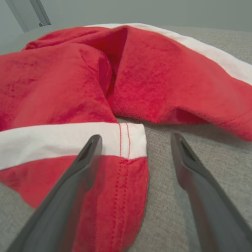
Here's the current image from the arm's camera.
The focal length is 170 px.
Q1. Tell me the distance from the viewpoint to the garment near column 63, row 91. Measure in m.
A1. 0.126 m

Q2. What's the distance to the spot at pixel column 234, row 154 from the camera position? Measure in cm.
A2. 11.4 cm

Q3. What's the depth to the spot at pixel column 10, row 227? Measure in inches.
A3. 4.7 in

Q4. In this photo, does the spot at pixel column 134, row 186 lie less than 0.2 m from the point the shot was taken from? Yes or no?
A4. Yes

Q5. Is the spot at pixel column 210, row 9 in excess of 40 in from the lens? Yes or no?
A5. No

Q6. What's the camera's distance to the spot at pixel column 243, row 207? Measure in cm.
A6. 9.5 cm

